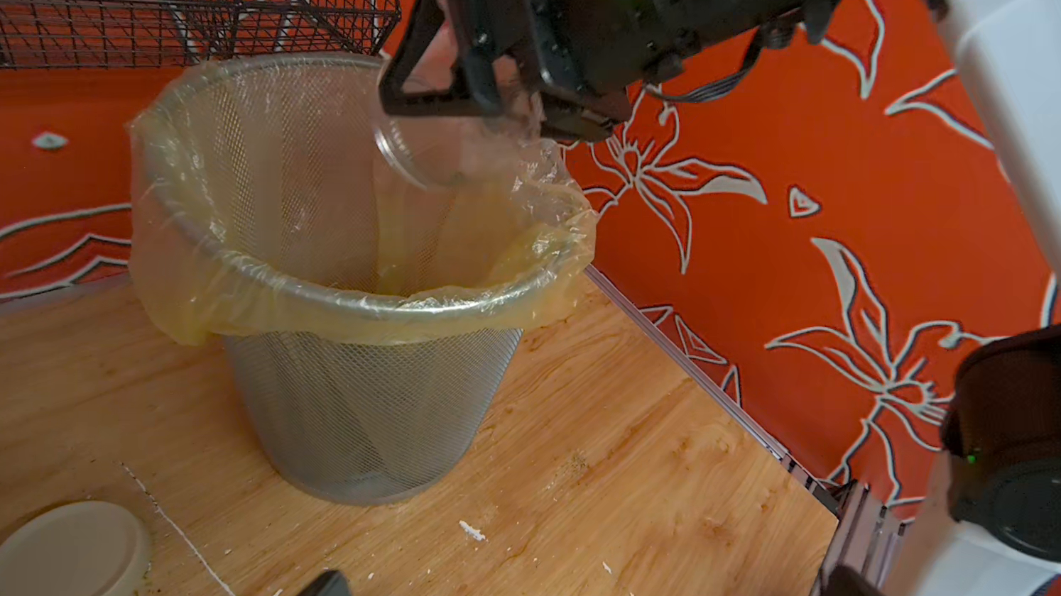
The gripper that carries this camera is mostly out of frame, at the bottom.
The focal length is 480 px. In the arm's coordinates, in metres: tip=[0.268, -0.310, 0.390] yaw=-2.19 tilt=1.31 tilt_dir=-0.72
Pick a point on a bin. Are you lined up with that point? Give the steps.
Bin: pixel (363, 305)
Where the gripper would land, going straight down: below the image
Error right in the image ≈ -0.084 m
Error up in the image ≈ 0.145 m
Image right, in the arm's axes = (cos(yaw), sin(yaw)) = (cos(-2.19), sin(-2.19)) = (-0.580, -0.814)
Image up, in the arm's axes = (-sin(yaw), cos(yaw)) = (0.814, -0.580)
Move = error right × image right + error up × image up = -0.084 × (-0.580, -0.814) + 0.145 × (0.814, -0.580) = (0.167, -0.016) m
Target = tip + move = (0.268, -0.310) + (0.167, -0.016) = (0.435, -0.326) m
Distance to move = √(0.167² + (-0.016)²) = 0.168 m
Lined up (within 0.02 m)? 0.168 ≥ 0.02, so no
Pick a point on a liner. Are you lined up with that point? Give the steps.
Liner: pixel (201, 279)
Where the gripper would land, going straight down: below the image
Error right in the image ≈ -0.159 m
Error up in the image ≈ 0.148 m
Image right, in the arm's axes = (cos(yaw), sin(yaw)) = (cos(-2.19), sin(-2.19)) = (-0.580, -0.814)
Image up, in the arm's axes = (-sin(yaw), cos(yaw)) = (0.814, -0.580)
Move = error right × image right + error up × image up = -0.159 × (-0.580, -0.814) + 0.148 × (0.814, -0.580) = (0.213, 0.044) m
Target = tip + move = (0.268, -0.310) + (0.213, 0.044) = (0.481, -0.266) m
Distance to move = √(0.213² + 0.044²) = 0.217 m
Lined up (within 0.02 m)? 0.217 ≥ 0.02, so no
